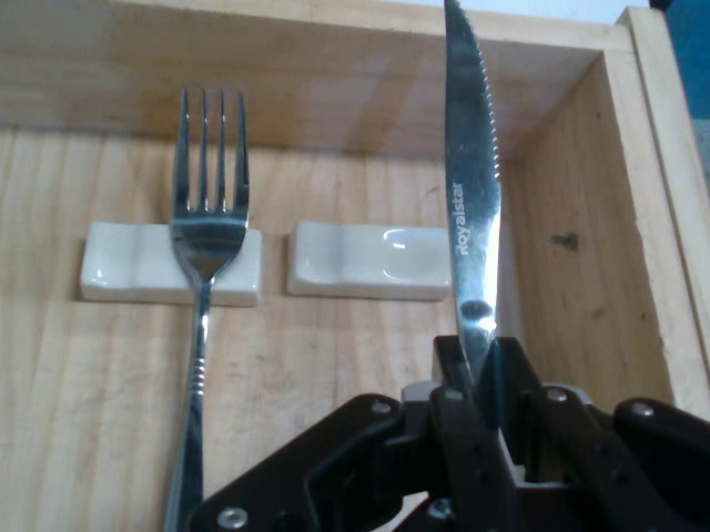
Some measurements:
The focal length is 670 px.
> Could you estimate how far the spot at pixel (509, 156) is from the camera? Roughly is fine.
345 mm.
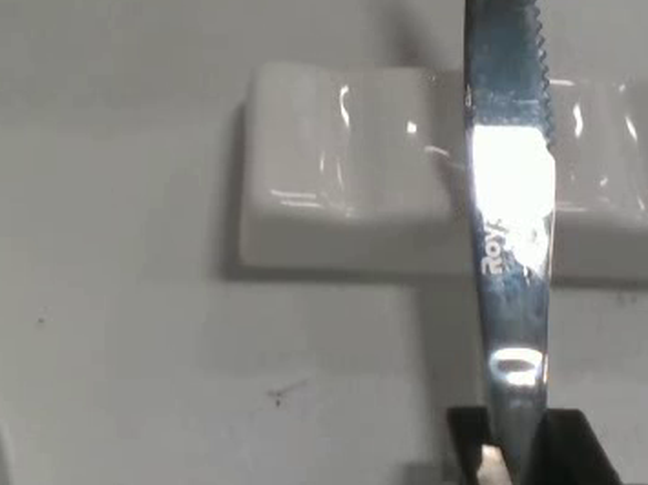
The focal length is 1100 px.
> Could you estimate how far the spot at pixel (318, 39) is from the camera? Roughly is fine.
266 mm.
